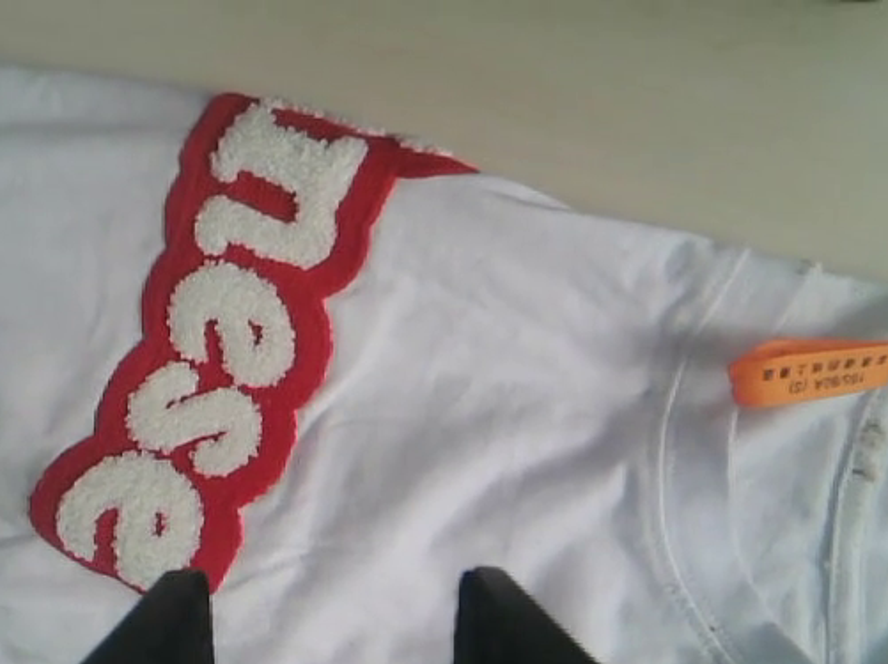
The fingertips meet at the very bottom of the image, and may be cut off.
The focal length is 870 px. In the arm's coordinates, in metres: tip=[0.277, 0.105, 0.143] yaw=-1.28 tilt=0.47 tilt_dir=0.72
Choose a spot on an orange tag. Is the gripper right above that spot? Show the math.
Orange tag: pixel (777, 372)
Where the gripper would land: (419, 535)
Gap right in the picture: about 0.094 m
Gap up in the picture: about 0.047 m
Picture right, in the arm's axes = (cos(yaw), sin(yaw)) = (cos(-1.28), sin(-1.28)) = (0.287, -0.958)
Picture up, in the arm's axes = (-sin(yaw), cos(yaw)) = (0.958, 0.287)
Move = gap right * picture right + gap up * picture up = 0.094 * (0.287, -0.958) + 0.047 * (0.958, 0.287) = (0.072, -0.077) m
Target = tip + move = (0.277, 0.105) + (0.072, -0.077) = (0.349, 0.028) m
Distance to move = sqrt(0.072^2 + (-0.077)^2) = 0.105 m
Lined up (within 0.02 m)? 0.105 >= 0.02, so no
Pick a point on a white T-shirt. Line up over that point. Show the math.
White T-shirt: pixel (474, 379)
Where the gripper would land: (419, 535)
Gap right in the picture: about 0.016 m
Gap up in the picture: about 0.046 m
Picture right, in the arm's axes = (cos(yaw), sin(yaw)) = (cos(-1.28), sin(-1.28)) = (0.287, -0.958)
Picture up, in the arm's axes = (-sin(yaw), cos(yaw)) = (0.958, 0.287)
Move = gap right * picture right + gap up * picture up = 0.016 * (0.287, -0.958) + 0.046 * (0.958, 0.287) = (0.049, -0.002) m
Target = tip + move = (0.277, 0.105) + (0.049, -0.002) = (0.326, 0.103) m
Distance to move = sqrt(0.049^2 + (-0.002)^2) = 0.049 m
Already lined up (within 0.02 m)? 0.049 >= 0.02, so no
